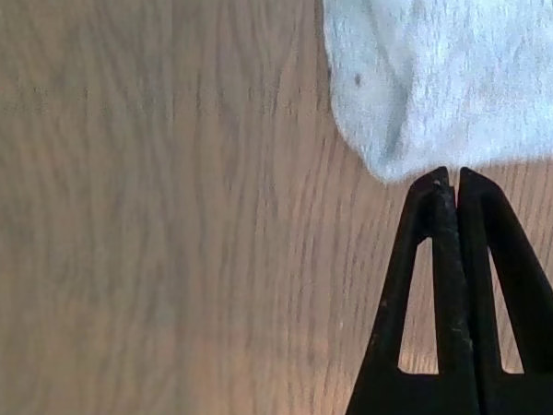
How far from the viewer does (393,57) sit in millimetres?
261

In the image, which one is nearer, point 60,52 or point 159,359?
point 60,52

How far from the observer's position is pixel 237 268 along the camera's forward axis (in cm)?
35.2

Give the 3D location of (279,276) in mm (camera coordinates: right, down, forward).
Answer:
(2, 39, 350)

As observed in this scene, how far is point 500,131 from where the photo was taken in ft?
0.892

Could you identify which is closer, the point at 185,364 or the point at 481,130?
the point at 481,130

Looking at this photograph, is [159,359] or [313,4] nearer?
[313,4]

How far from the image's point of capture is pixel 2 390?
399 mm

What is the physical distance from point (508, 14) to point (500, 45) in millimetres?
13

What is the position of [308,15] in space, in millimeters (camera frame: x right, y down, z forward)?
(16, -94, 300)

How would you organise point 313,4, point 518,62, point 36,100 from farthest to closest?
point 36,100
point 313,4
point 518,62

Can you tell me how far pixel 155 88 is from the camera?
1.068 ft

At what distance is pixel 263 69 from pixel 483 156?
118 millimetres

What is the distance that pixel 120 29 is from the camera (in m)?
0.319

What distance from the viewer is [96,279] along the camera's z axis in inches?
14.42

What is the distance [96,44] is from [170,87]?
4.0cm

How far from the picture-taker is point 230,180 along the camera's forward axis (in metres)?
0.336

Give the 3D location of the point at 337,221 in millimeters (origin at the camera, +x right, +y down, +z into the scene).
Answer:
(34, 8, 334)

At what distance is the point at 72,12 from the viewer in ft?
1.049

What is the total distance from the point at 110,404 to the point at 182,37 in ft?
0.740

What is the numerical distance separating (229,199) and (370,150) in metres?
0.086

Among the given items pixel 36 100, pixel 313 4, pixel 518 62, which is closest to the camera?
pixel 518 62

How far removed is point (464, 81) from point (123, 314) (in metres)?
0.235
